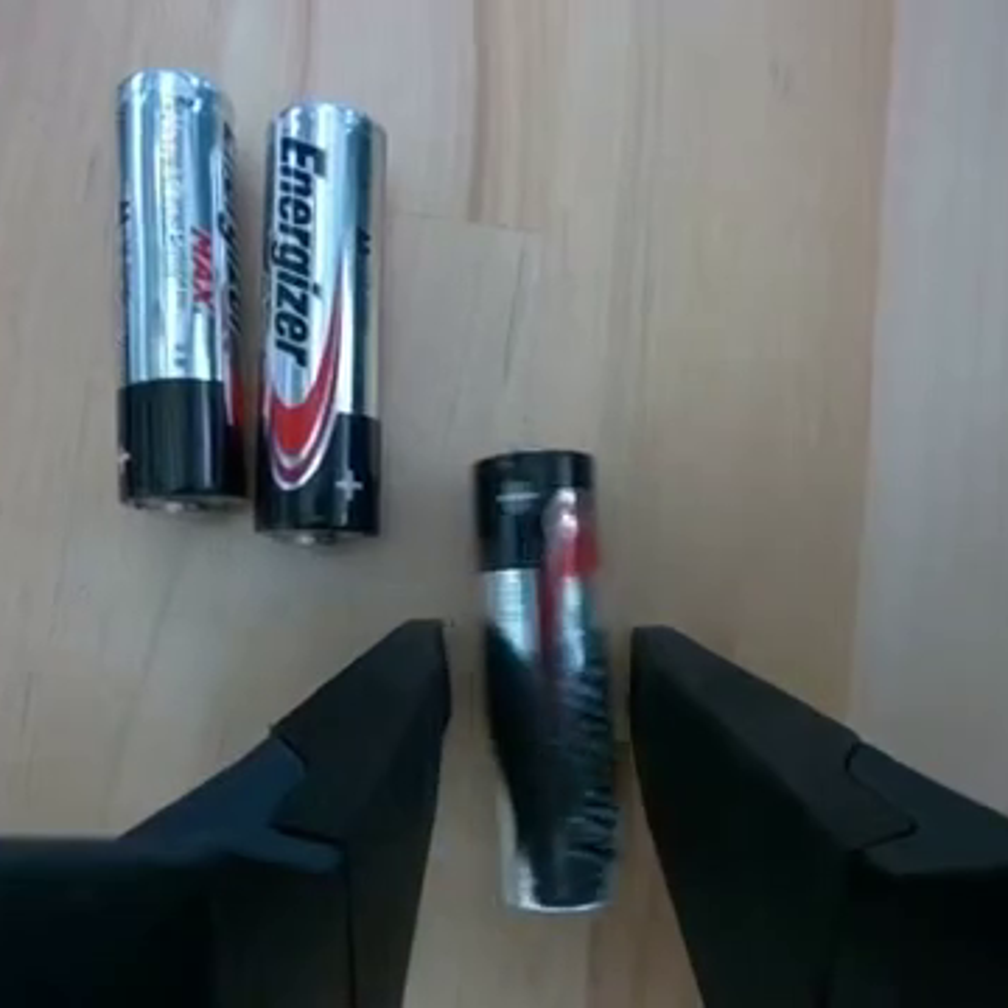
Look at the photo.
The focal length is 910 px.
Which side of the dark battery at (329, 149) would you tap to send it away from the middle of the picture, left or right?
Answer: Right
If the dark battery at (329, 149) and the silver-and-black battery at (536, 485) were accidentally swapped, on which side of the silver-and-black battery at (536, 485) would the dark battery at (329, 149) then be, left or right?
Answer: Right
